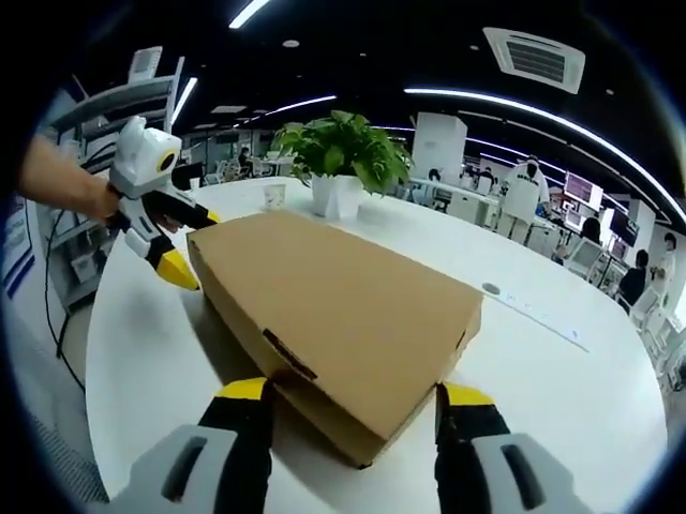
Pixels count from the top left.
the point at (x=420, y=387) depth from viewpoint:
8.8 centimeters
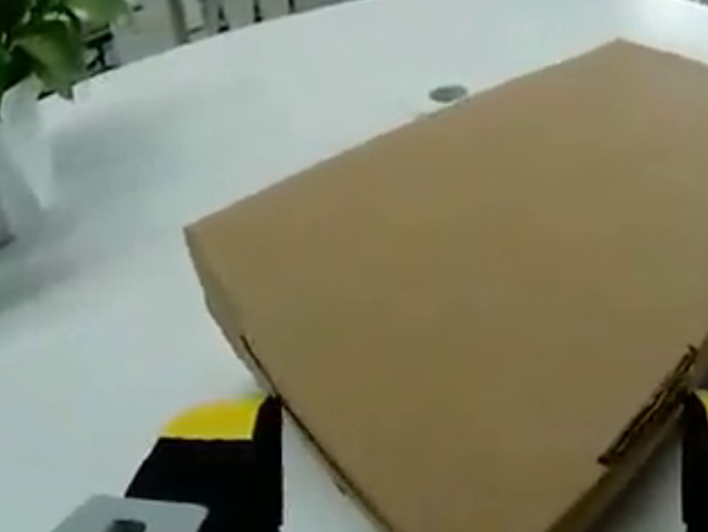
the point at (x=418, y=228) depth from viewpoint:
14.4 centimeters
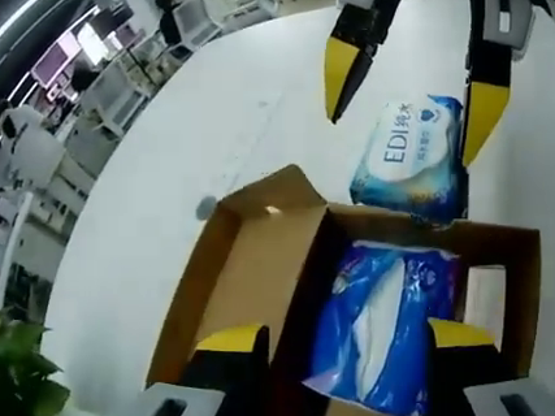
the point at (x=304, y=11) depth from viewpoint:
271.9 centimeters
